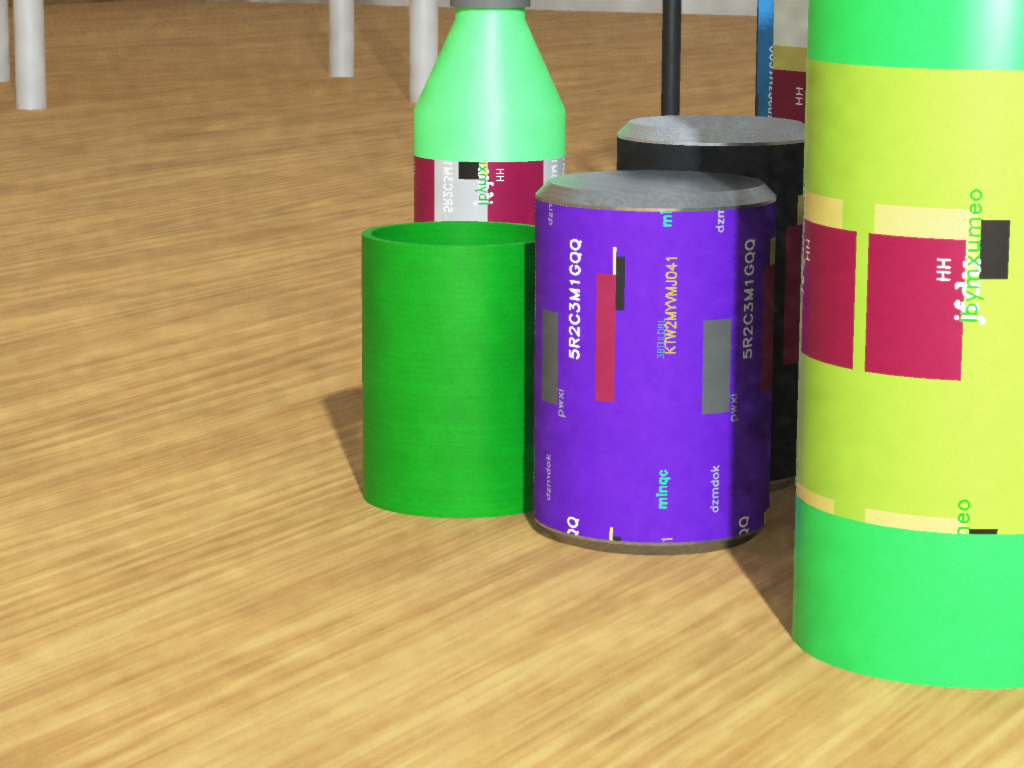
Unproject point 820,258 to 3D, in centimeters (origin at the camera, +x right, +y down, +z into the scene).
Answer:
(7.9, -3.2, 65.7)

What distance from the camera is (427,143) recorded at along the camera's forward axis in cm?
94.9

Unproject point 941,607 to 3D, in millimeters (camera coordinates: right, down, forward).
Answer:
(108, 56, 646)

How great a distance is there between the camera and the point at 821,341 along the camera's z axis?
0.66 metres

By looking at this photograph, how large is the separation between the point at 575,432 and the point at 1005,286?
0.18 m

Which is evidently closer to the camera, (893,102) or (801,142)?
(893,102)

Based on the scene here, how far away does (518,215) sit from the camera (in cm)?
94.4

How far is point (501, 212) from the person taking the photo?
0.94 meters

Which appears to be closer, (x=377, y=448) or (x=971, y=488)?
(x=971, y=488)

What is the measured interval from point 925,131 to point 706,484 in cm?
17.8

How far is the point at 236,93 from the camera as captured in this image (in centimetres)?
261.9

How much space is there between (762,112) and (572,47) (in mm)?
2457

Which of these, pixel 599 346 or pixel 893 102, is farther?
pixel 599 346

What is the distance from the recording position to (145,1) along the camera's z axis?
494.6 centimetres

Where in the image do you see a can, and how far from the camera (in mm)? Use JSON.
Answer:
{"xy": [653, 360], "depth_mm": 763}

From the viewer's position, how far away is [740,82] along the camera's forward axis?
281.4cm

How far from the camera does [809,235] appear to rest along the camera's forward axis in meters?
0.66

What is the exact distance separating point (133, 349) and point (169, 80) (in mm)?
1714
